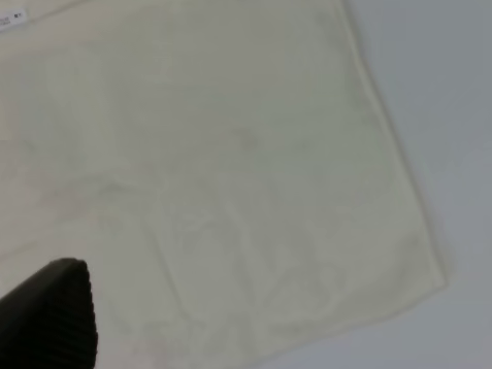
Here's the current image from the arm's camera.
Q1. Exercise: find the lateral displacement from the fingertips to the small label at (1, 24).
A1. 165 millimetres left, approximately.

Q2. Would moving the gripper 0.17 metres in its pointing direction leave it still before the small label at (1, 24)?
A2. Yes

